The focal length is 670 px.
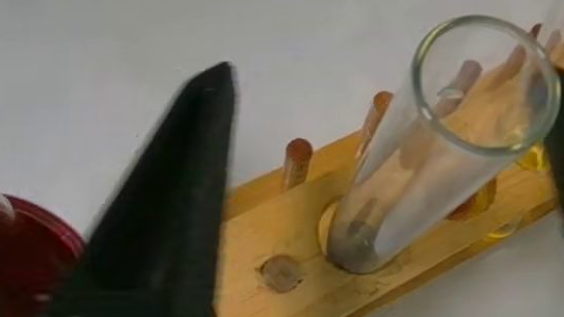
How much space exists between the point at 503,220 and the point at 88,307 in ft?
0.418

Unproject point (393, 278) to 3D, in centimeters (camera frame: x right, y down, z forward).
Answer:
(2.8, 3.0, 17.0)

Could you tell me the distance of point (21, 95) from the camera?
0.922ft

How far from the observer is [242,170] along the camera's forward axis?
0.887 feet

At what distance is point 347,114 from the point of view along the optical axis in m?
0.279

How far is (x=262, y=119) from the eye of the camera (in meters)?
0.279

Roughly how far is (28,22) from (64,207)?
8.6 centimetres

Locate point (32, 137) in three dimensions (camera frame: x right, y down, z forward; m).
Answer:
(-0.099, -0.009, 0.274)

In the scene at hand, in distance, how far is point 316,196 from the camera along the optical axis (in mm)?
176

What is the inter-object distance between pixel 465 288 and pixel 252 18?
0.145m

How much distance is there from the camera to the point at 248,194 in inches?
7.83

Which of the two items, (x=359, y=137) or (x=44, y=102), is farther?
(x=44, y=102)

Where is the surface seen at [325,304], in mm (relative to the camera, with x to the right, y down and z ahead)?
(11, 35, 167)

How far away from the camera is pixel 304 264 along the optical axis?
0.559 feet

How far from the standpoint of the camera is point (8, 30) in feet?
0.956

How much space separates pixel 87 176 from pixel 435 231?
0.493 ft

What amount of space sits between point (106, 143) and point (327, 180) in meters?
0.127

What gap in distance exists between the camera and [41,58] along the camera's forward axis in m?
0.287

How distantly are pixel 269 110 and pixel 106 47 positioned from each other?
0.075m
